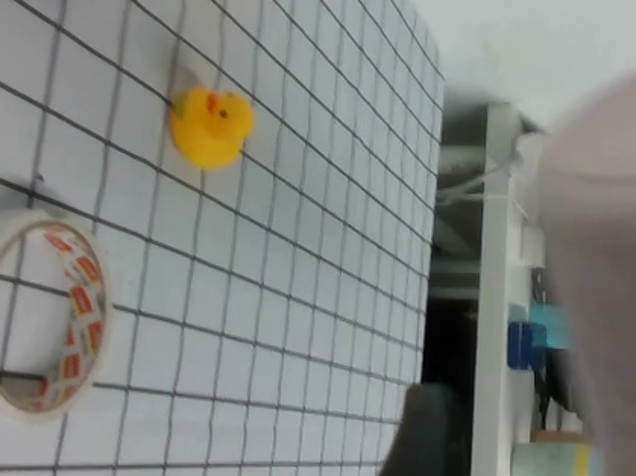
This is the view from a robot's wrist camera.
Q1. How far back from the lens is the yellow duck @ x=211, y=125? Round it. Say it as you would aloud.
A1. fifty-two centimetres

Q2. How far back from the lens is point x=409, y=308? Round it. Say it as you would aloud.
A2. ninety-four centimetres

Q3. How far back from the lens is point x=26, y=21? Round it. Say it as you would aloud.
A3. forty-two centimetres

Q4. How far back from the lens is point x=234, y=319? Round it. Say it as you would aloud.
A4. sixty centimetres

Q5. How far back from the lens is point x=105, y=103? Round it. Say it as you would aloud.
A5. forty-seven centimetres

Q6. How far back from the lens is point x=349, y=229? Round it. Say it as you would aloud.
A6. seventy-nine centimetres

